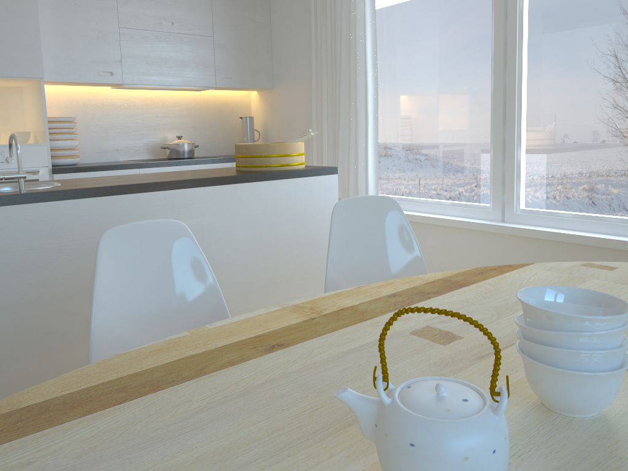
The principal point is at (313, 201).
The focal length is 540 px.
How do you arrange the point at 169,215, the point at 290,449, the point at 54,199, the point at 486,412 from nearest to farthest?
the point at 486,412, the point at 290,449, the point at 54,199, the point at 169,215

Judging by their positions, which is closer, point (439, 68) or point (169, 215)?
point (169, 215)

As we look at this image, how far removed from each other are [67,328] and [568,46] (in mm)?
2868

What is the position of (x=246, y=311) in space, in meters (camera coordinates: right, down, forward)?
(-0.33, 0.53, 2.61)

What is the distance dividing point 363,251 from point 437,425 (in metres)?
1.41

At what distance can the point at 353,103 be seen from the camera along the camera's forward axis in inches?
161

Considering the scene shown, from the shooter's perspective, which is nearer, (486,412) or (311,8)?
(486,412)

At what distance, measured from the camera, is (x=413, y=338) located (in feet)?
3.50

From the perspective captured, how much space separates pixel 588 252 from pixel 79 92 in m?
3.79

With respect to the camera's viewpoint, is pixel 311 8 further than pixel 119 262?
Yes

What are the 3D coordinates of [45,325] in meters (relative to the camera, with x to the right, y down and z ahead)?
(-1.01, 0.47, 2.03)

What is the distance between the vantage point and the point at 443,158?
12.2 feet

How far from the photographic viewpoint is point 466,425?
21.8 inches

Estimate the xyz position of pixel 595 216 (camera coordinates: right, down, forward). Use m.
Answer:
(1.54, 0.09, 2.98)

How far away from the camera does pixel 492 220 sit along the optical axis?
136 inches

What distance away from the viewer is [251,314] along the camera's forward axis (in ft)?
4.05

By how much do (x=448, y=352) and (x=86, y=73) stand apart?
3.73 metres

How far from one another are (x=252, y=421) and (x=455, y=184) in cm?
312

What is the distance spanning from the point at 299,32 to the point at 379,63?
3.00ft

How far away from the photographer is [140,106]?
15.2ft

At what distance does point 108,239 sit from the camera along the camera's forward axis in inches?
57.5

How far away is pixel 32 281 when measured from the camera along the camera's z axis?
6.54 ft

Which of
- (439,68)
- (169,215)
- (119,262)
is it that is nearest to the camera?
(119,262)
